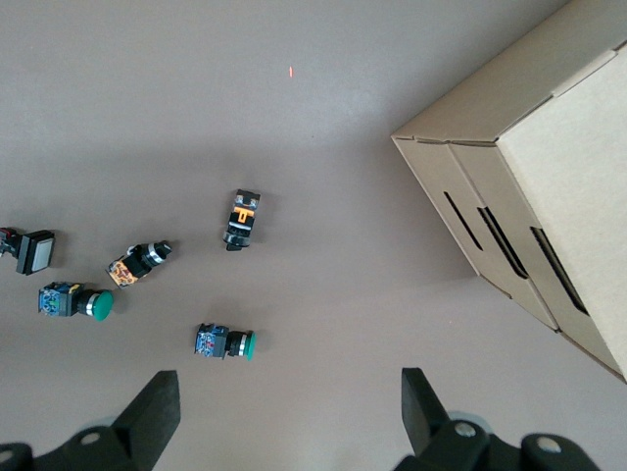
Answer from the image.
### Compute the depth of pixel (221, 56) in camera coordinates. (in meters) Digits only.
0.441

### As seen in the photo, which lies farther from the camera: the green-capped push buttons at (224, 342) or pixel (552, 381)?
pixel (552, 381)

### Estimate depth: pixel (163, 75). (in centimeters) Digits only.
44.0

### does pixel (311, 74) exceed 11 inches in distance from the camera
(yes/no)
yes

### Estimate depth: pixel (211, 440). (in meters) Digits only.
0.582

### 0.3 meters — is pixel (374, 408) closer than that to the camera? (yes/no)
no

